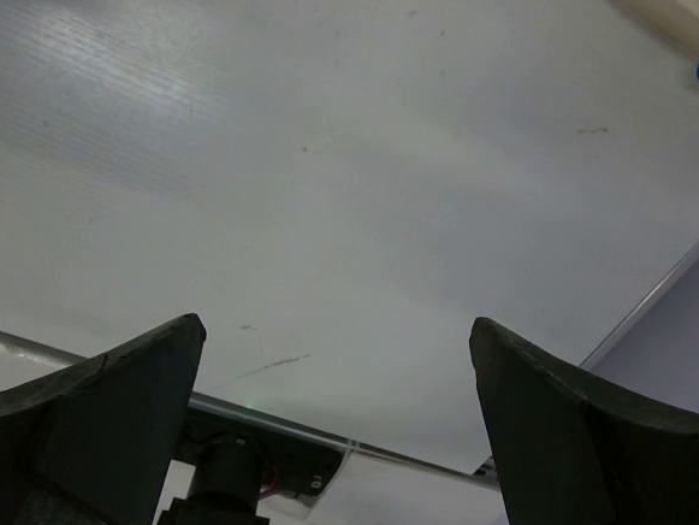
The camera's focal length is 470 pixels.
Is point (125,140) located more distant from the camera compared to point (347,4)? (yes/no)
yes
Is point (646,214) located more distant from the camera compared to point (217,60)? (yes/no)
yes
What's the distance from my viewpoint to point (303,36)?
26.8 centimetres
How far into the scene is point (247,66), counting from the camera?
27.7 centimetres
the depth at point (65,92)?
28.6 centimetres
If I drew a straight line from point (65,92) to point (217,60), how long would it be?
9.7 centimetres
